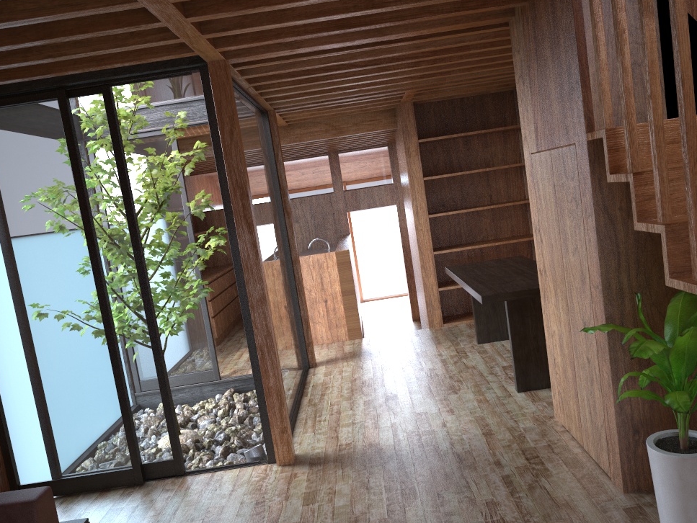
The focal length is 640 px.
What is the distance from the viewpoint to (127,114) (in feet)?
14.8

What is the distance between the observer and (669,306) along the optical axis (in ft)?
8.33

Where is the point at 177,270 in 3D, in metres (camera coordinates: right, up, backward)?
(-1.52, -0.08, -5.71)

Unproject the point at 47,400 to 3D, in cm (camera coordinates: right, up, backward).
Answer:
(-173, -80, -370)

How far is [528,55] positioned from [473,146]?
3514 millimetres

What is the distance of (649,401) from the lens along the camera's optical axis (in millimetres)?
2759

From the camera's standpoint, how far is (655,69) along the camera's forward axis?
6.88ft

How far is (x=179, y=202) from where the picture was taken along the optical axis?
564cm

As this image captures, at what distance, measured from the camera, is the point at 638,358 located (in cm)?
274

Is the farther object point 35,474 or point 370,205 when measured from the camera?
point 370,205

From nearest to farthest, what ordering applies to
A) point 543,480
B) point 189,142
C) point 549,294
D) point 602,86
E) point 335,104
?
point 602,86 < point 543,480 < point 549,294 < point 335,104 < point 189,142

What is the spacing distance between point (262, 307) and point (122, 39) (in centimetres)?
153

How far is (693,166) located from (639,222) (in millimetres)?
355

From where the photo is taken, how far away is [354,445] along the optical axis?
151 inches

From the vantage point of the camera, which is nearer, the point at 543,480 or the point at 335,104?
the point at 543,480

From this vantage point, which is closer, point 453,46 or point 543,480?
point 543,480

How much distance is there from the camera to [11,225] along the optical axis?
3.59 meters

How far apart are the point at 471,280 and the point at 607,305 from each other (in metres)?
2.07

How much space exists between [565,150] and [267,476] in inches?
92.3

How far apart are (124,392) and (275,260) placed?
1.56m

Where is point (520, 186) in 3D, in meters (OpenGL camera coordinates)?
(1.83, 0.80, -6.79)

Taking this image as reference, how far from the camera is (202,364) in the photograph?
5.80 meters

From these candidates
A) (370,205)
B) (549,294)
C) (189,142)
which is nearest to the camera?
(549,294)
